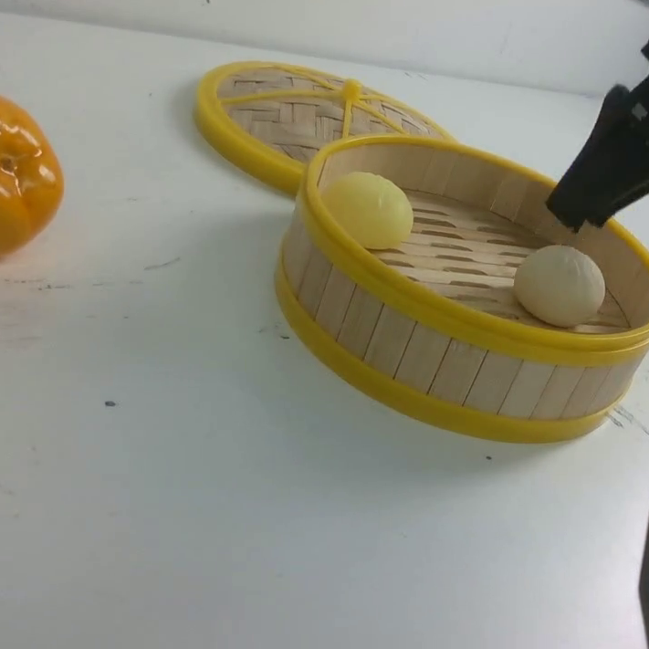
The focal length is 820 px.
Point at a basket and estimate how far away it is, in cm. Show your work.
Pixel: (406, 317)
Opposite edges: (292, 221), (640, 361)
Size in the image = √((640 - 292)² + (361 - 221)²) = 375 px
Actual size ≈ 19.7 cm
Depth = focal length × actual size / size in the image = 820 × 19.7 / 375 = 43.1 cm
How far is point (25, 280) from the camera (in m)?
0.405
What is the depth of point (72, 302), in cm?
40.4
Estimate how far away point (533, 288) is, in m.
0.459
